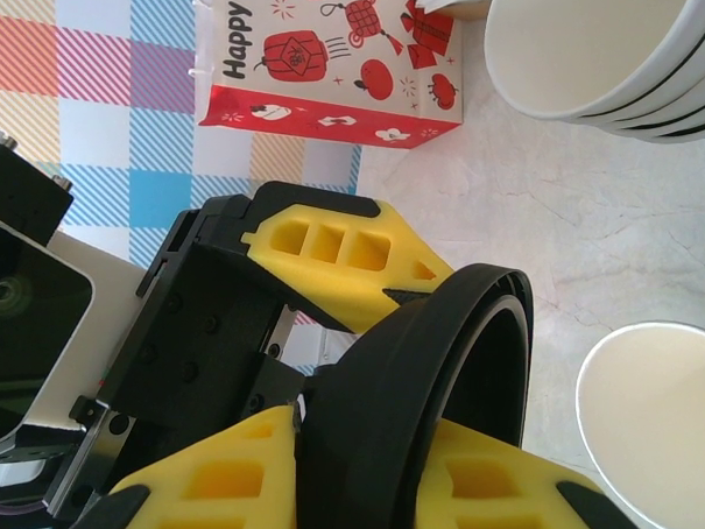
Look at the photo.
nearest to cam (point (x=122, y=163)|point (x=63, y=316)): Point (x=63, y=316).
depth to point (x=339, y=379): 3 in.
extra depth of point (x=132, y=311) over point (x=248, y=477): 3 in.
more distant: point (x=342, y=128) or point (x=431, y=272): Point (x=342, y=128).
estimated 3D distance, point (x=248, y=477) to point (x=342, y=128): 18 in.
